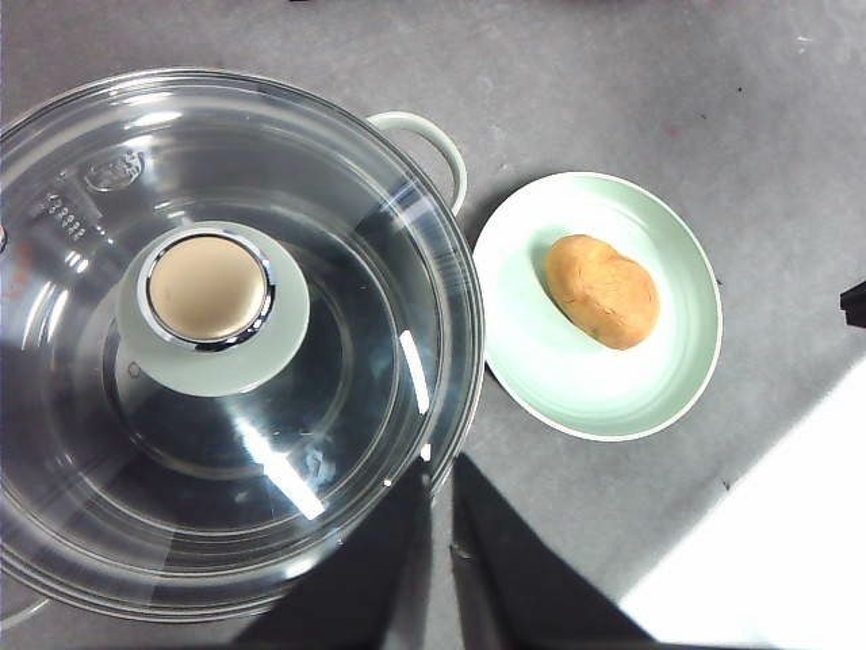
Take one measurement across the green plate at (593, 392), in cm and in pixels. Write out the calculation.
True span ~ 20.5 cm
Edges: (584, 173), (617, 439)
Span in pixels = sqrt((617 - 584)**2 + (439 - 173)**2) = 268 px
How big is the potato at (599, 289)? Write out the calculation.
True span ~ 9.1 cm
Edges: (547, 254), (654, 326)
Span in pixels = sqrt((654 - 547)**2 + (326 - 254)**2) = 129 px
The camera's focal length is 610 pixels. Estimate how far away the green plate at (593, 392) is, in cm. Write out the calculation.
Distance from the camera = focal length * true span / span in pixels = 610 * 20.5 / 268 = 46.7 cm
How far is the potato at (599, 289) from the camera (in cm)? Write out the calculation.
Distance from the camera = focal length * true span / span in pixels = 610 * 9.1 / 129 = 43.0 cm
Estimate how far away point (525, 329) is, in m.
0.464
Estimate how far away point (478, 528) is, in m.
0.094
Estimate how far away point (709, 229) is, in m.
0.528
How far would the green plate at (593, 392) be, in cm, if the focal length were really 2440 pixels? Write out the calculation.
Distance from the camera = focal length * true span / span in pixels = 2440 * 20.5 / 268 = 186.6 cm
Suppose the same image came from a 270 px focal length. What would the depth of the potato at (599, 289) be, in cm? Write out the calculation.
Distance from the camera = focal length * true span / span in pixels = 270 * 9.1 / 129 = 19.0 cm
